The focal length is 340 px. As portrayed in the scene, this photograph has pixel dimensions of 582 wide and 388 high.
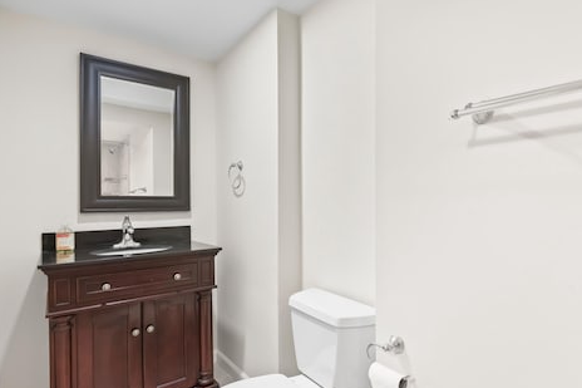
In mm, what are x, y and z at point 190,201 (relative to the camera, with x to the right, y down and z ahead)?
(-718, 58, 2537)

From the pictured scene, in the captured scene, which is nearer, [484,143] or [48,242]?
[484,143]

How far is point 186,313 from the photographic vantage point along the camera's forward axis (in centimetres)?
198

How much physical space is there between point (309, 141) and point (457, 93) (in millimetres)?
1044

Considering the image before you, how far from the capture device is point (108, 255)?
1887 mm

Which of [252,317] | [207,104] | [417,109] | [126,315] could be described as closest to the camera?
[417,109]

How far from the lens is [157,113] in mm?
2439

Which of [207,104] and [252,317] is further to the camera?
[207,104]

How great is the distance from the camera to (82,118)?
7.12 ft

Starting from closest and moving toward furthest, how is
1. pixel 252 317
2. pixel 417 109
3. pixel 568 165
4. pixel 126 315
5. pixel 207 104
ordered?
pixel 568 165, pixel 417 109, pixel 126 315, pixel 252 317, pixel 207 104

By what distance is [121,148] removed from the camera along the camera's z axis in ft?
7.55

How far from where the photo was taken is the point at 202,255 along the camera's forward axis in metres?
2.02

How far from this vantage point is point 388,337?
106 centimetres

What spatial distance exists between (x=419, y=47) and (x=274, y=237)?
4.08 ft

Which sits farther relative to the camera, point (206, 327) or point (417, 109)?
point (206, 327)

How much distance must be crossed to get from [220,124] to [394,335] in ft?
6.55

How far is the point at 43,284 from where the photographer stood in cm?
206

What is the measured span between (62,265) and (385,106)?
5.03 ft

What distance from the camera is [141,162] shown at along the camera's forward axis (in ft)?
7.79

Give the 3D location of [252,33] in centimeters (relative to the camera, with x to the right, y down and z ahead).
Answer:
(-22, -99, 215)

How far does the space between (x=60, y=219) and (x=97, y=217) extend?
0.60 feet

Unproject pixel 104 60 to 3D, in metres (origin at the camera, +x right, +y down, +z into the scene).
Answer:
(-1.14, -0.82, 2.23)

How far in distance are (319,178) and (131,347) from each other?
1306 mm
